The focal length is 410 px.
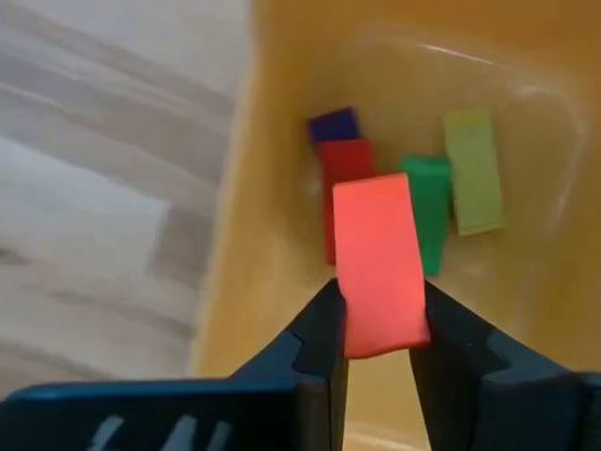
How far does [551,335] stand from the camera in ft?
0.553

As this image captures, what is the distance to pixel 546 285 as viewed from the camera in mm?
170

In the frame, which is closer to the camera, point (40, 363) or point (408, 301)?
point (408, 301)

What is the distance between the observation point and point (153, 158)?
0.602 ft

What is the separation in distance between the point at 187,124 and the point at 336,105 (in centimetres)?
6.4

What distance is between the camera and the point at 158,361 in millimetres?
199

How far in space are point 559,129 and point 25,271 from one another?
0.245 m

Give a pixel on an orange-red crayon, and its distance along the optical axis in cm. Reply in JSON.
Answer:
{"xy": [380, 266], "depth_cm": 8.9}

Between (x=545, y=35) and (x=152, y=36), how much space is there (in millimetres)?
160

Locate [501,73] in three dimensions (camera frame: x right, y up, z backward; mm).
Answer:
(83, 63, -159)

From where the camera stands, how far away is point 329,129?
168 mm

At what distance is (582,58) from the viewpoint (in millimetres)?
150

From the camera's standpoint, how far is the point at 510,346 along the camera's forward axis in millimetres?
66

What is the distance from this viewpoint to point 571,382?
0.038 meters

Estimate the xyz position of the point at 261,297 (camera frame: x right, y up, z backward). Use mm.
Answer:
(-17, -33, -187)

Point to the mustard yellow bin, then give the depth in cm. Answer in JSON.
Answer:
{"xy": [249, 188], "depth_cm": 18.0}

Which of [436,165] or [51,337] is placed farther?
[51,337]

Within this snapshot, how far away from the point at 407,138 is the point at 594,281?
0.099 meters

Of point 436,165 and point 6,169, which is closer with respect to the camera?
point 436,165
